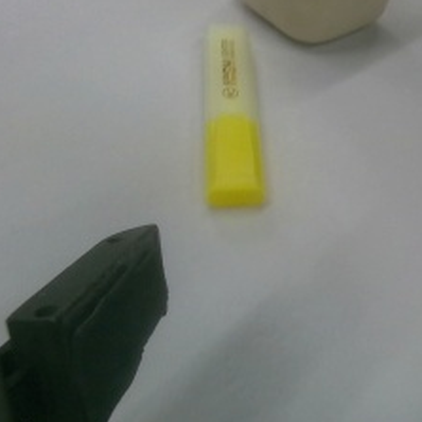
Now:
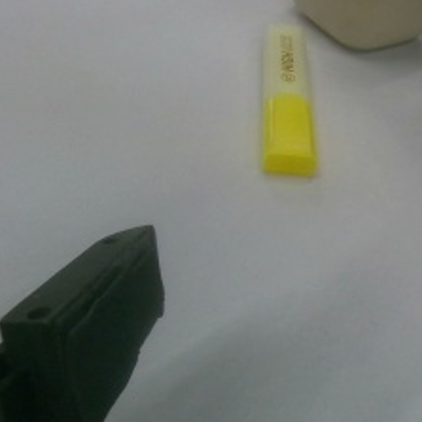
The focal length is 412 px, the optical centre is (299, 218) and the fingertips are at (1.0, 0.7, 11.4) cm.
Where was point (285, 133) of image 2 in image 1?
[228, 163]
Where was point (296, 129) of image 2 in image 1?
[240, 158]
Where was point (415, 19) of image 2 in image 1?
[368, 5]
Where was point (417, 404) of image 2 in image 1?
out of view
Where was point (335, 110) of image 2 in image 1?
[285, 118]
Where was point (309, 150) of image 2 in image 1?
[255, 181]
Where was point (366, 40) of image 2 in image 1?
[316, 33]
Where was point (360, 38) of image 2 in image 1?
[310, 32]
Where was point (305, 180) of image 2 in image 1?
[255, 210]
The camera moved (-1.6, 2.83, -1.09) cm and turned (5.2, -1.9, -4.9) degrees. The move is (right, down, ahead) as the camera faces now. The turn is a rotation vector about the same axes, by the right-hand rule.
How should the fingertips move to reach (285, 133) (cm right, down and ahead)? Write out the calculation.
Same point in image 1: (228, 163)
Lens distortion: small
With the camera's turn undone = (228, 163) rotated by (-5.2, 1.9, 4.9) degrees = (246, 196)
Disparity in y = 196 - 133 = 63 px
Pixels from centre = 196 - 218 = -22 px
Depth = (focal length * move down - pixels from centre * move ahead) / disparity = (412 * 2.83 - (-22) * (-1.09)) / 63 = (1165.96 - 23.98) / 63 = 1141.98 / 63 = 18.1 cm
Right of the camera = (x - centre x) * depth / focal length = (285 - 299) * 18.1 / 412 = -0.6 cm
Down from the camera = (y - centre y) * depth / focal length = (133 - 218) * 18.1 / 412 = -3.7 cm
Offset = (right, down, depth) - fingertips = (-0.6, -3.7, 18.1) - (1.0, 0.7, 11.4) = (-1.6, -4.4, 6.7) cm
Would closing now pinch that exact spot? no
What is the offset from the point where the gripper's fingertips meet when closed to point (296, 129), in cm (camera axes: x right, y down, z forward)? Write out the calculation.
Same point in image 1: (240, 158)
Lens distortion: small
With the camera's turn undone = (240, 158) rotated by (-5.2, 1.9, 4.9) degrees = (258, 192)
Disparity in y = 192 - 129 = 63 px
Pixels from centre = 192 - 218 = -26 px
Depth = (focal length * move down - pixels from centre * move ahead) / disparity = (412 * 2.83 - (-26) * (-1.09)) / 63 = (1165.96 - 28.34) / 63 = 1137.62 / 63 = 18.1 cm
Right of the camera = (x - centre x) * depth / focal length = (296 - 299) * 18.1 / 412 = -0.1 cm
Down from the camera = (y - centre y) * depth / focal length = (129 - 218) * 18.1 / 412 = -3.9 cm
Offset = (right, down, depth) - fingertips = (-0.1, -3.9, 18.1) - (1.0, 0.7, 11.4) = (-1.1, -4.6, 6.7) cm
Would closing now pinch that exact spot? no
